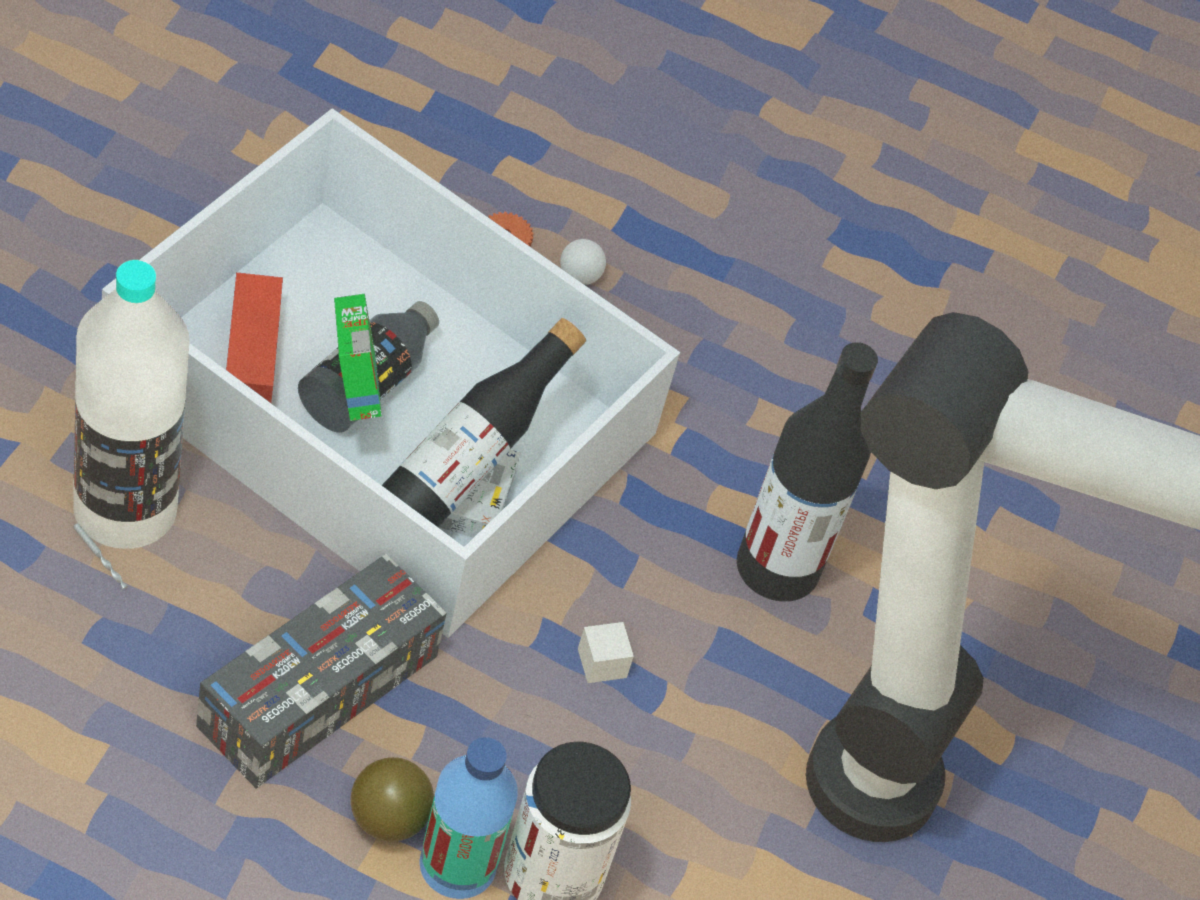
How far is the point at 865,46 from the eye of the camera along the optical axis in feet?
9.31

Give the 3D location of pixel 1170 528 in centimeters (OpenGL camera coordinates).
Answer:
(52.5, -7.2, -252.8)

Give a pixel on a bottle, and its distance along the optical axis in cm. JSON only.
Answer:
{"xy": [809, 485], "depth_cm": 227.2}

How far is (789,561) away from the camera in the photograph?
7.736 feet

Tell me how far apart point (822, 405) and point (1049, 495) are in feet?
1.24

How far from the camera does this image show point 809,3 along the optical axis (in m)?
2.86

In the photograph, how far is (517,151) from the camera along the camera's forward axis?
2.67m

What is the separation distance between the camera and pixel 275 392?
244.8 centimetres

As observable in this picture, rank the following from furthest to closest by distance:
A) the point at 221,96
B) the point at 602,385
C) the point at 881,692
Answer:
1. the point at 221,96
2. the point at 602,385
3. the point at 881,692

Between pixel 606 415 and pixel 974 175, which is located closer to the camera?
pixel 606 415

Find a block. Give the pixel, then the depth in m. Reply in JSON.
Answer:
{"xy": [255, 331], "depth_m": 2.422}

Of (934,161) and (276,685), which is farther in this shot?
(934,161)

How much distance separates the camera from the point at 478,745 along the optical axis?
81.41 inches

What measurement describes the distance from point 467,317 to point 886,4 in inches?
25.43

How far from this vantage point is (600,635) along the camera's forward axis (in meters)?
2.31

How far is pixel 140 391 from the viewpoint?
2154 millimetres

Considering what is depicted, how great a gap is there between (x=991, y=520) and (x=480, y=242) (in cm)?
52.8

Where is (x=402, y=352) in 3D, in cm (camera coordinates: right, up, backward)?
(-17.5, 8.6, -243.2)

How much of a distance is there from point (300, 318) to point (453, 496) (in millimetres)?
282
